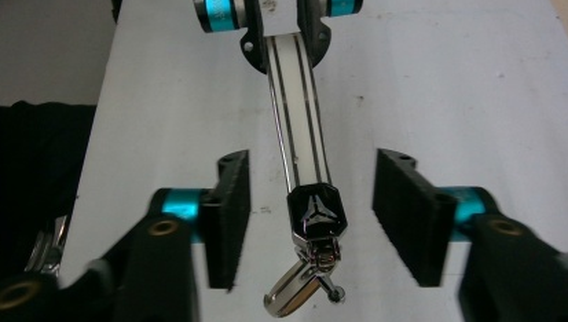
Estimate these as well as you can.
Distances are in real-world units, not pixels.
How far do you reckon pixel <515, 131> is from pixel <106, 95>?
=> 0.400 m
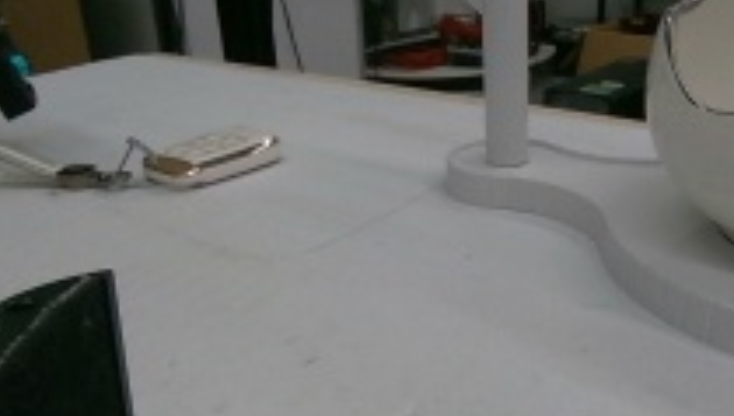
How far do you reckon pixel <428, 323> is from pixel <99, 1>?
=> 2.394 m
